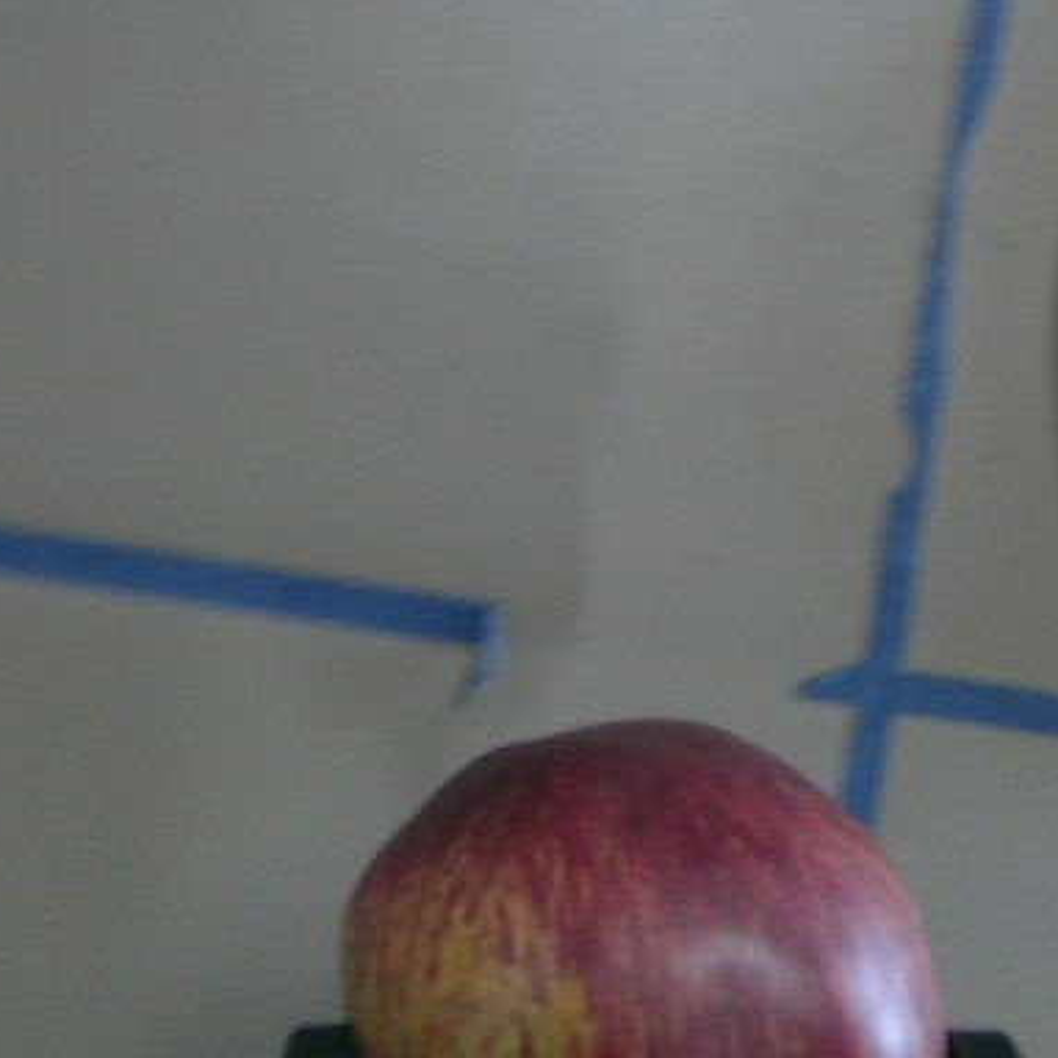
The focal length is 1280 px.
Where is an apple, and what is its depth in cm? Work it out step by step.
Position in the image: (621, 890)
Edges: (355, 889), (904, 889)
Size in pixels = 904 - 355 = 549 px
Physical size: about 6.5 cm
Depth = focal length * physical size / size in pixels = 1280 * 6.5 / 549 = 15.2 cm
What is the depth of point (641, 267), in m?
0.294
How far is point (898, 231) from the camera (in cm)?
30.3
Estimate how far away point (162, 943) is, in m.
0.269
